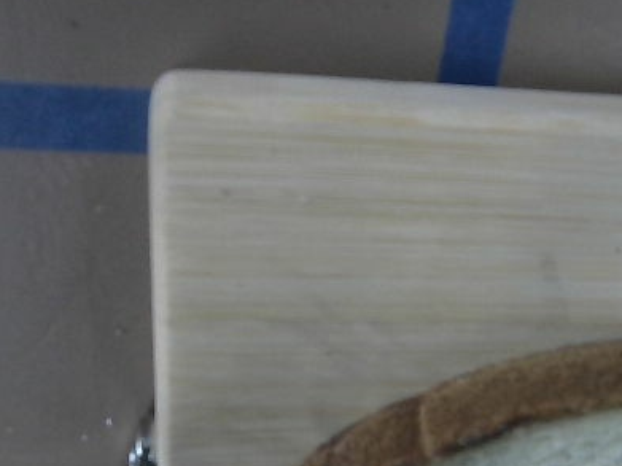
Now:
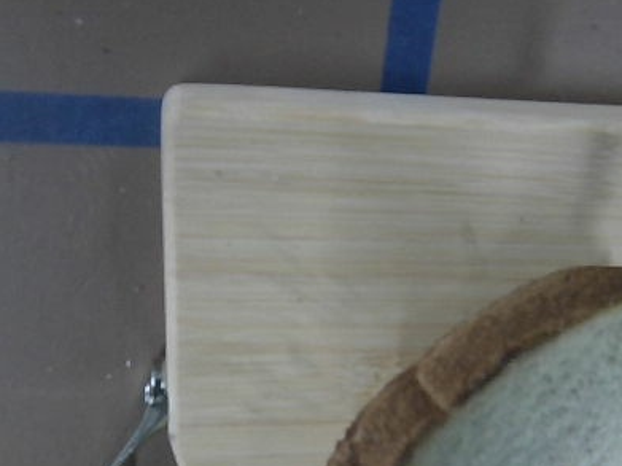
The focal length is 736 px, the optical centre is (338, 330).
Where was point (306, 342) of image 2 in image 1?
[335, 404]
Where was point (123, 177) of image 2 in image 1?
[100, 192]
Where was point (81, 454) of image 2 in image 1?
out of view
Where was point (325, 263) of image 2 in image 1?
[363, 307]
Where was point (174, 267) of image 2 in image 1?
[166, 313]
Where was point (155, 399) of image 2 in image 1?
out of view
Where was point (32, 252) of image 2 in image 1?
out of view
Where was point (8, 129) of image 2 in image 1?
out of view
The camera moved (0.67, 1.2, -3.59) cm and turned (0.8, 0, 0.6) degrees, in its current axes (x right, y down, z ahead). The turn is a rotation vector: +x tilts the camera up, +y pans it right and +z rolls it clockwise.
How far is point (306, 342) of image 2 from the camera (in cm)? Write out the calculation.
Match in image 1: (335, 404)
Lens distortion: small
Without the rotation = (335, 404) rotated by (-0.8, 0, -0.6) degrees = (336, 414)
Parallax in y = 414 - 342 = 72 px
Pixels from centre = 414 - 330 = 84 px
Depth = (focal length · move down - pixels from centre · move ahead) / parallax = (736 · 1.2 - 84 · (-3.59)) / 72 = (883.2 - (-301.56)) / 72 = 1184.76 / 72 = 16.5 cm
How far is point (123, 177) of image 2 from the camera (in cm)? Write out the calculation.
Match in image 1: (100, 192)
Lens distortion: small
Without the rotation = (100, 192) rotated by (-0.8, 0, -0.6) degrees = (99, 205)
Parallax in y = 205 - 177 = 28 px
Pixels from centre = 205 - 330 = -125 px
Depth = (focal length · move down - pixels from centre · move ahead) / parallax = (736 · 1.2 - (-125) · (-3.59)) / 28 = (883.2 - 448.75) / 28 = 434.45 / 28 = 15.5 cm
